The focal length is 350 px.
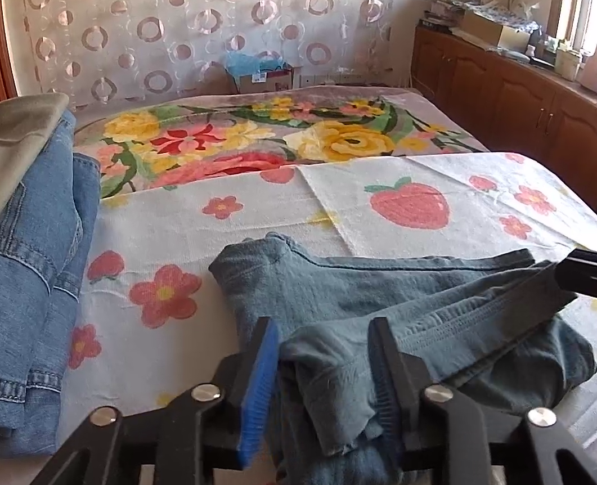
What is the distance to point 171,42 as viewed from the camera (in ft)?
5.088

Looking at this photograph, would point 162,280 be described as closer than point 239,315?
No

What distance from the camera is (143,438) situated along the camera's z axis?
6.6 cm

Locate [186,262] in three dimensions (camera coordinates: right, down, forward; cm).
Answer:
(-8.6, 1.5, 25.7)

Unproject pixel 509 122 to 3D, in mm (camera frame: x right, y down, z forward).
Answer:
(1007, -588, 1385)

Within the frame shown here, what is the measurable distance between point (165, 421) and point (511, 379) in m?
0.184

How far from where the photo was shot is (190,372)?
0.191m

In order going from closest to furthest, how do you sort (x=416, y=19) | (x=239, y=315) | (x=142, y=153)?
1. (x=239, y=315)
2. (x=142, y=153)
3. (x=416, y=19)

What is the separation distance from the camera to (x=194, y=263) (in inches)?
10.12

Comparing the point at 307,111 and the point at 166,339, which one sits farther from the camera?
the point at 307,111

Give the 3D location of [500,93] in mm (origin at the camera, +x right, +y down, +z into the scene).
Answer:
(976, -738, 1386)

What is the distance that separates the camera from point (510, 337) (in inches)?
6.68

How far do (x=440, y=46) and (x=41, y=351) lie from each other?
2169mm

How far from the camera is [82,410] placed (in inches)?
6.45

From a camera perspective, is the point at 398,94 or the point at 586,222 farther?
the point at 398,94

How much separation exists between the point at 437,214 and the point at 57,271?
12.07 inches

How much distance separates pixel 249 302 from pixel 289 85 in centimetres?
174.1

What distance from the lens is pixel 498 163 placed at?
38.5cm

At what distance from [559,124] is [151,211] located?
154.9cm

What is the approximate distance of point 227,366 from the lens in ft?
0.300

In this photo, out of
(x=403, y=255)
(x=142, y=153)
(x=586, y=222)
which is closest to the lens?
(x=403, y=255)

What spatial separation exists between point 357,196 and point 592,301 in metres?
0.244

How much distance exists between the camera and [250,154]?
928 mm
